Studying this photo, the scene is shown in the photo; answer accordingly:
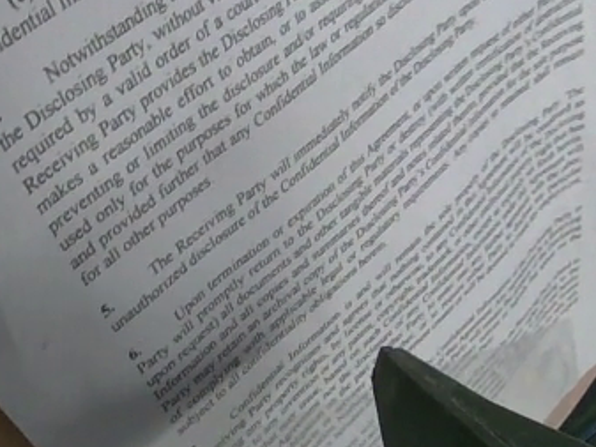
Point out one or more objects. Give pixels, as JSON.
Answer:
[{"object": "sheet", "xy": [220, 99]}]

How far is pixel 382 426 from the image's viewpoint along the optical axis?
139mm

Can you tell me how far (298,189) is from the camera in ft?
0.530

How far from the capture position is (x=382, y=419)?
141 mm

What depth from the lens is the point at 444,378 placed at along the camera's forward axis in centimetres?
11.5
